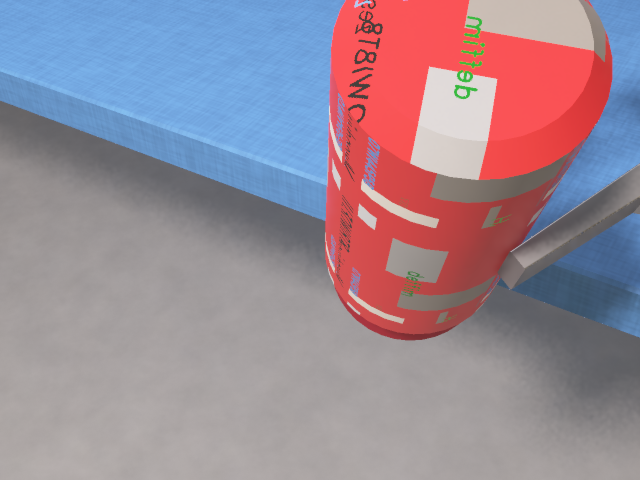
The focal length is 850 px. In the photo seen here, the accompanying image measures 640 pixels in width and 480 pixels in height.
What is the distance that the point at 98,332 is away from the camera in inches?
51.99

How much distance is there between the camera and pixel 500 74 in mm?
182

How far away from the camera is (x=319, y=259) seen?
4.700 feet

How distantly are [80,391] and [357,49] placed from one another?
113.7cm

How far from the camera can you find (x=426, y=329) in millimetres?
288

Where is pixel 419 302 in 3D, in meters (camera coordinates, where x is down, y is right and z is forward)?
(0.019, 0.031, 0.260)

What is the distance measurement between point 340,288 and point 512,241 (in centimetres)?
8.0

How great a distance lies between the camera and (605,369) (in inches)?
48.47

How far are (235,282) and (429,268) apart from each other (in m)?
1.179

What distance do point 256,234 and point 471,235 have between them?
128.7 cm

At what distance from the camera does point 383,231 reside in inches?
8.66

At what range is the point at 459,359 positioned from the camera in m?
1.255

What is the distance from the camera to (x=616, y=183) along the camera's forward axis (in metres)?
0.245

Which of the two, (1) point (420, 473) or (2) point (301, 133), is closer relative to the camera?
(2) point (301, 133)

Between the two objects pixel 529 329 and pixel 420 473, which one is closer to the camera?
pixel 420 473

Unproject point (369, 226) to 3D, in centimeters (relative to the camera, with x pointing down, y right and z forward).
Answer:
(-0.4, 1.3, 22.3)

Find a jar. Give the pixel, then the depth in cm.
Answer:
(449,146), 17.7 cm

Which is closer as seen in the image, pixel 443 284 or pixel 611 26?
pixel 443 284
